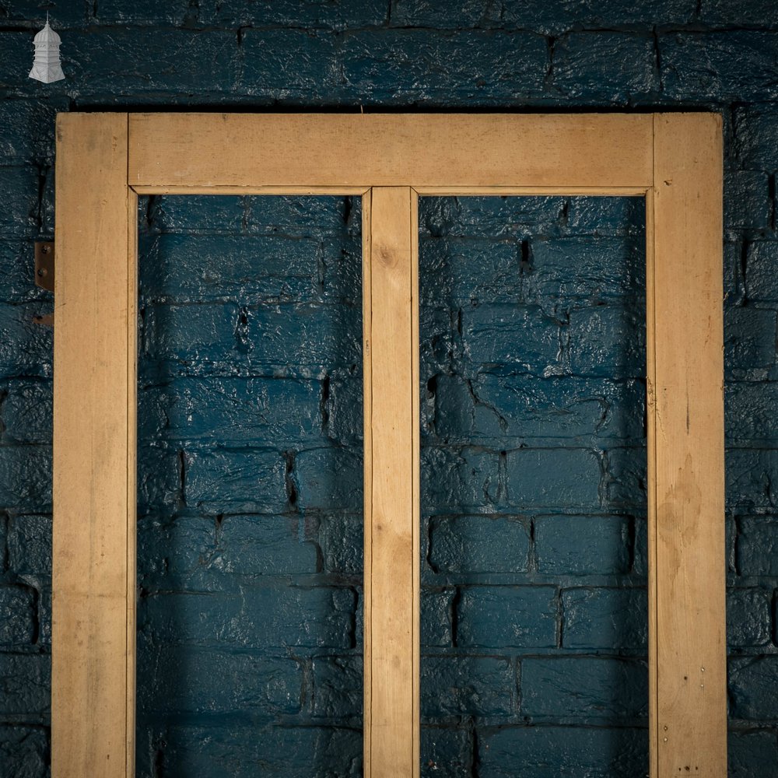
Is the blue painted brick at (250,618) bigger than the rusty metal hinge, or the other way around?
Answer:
the blue painted brick
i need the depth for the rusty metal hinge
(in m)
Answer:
1.26 meters
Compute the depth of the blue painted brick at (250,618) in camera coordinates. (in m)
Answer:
1.26 meters
